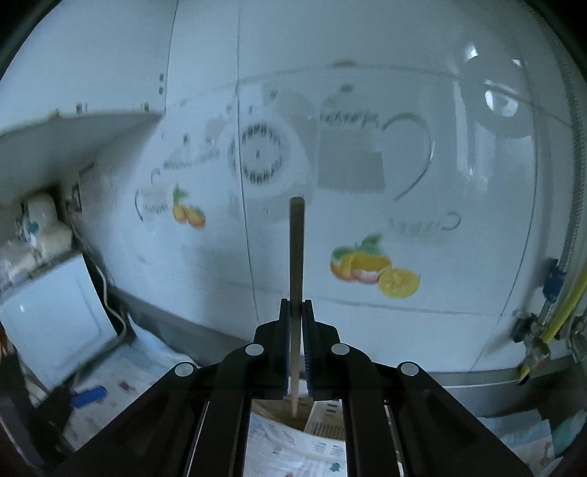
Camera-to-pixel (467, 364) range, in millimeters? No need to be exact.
218mm
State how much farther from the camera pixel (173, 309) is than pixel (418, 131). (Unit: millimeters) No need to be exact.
230mm
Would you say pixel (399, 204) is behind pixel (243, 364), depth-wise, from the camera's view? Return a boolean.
true
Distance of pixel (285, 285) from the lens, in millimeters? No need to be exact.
269mm
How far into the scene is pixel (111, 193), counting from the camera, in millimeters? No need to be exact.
343mm
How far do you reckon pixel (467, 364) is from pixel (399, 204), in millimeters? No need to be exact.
257mm
